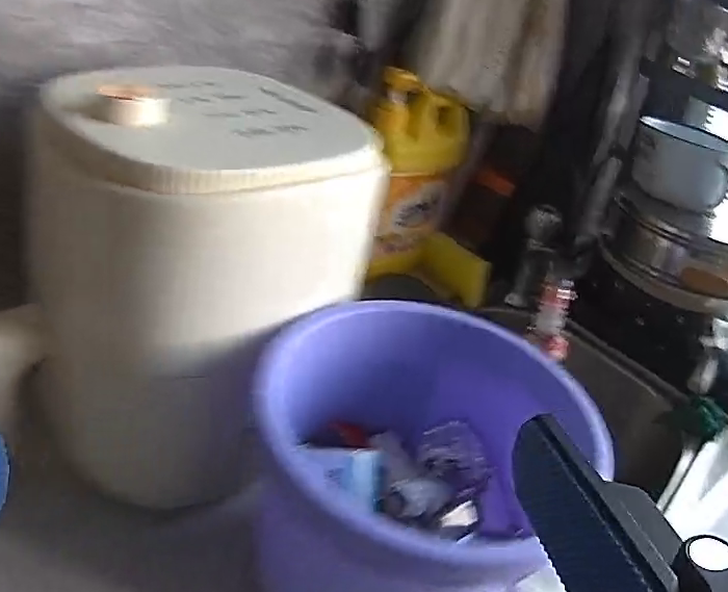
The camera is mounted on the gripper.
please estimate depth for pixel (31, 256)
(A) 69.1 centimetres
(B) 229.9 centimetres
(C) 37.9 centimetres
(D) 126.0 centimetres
(C)
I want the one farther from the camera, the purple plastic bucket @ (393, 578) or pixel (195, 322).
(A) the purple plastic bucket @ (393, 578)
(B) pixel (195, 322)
(B)
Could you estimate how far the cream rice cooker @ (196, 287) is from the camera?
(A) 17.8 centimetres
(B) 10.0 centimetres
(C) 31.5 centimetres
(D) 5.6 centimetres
(C)
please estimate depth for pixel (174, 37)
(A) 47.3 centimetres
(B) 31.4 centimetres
(A)
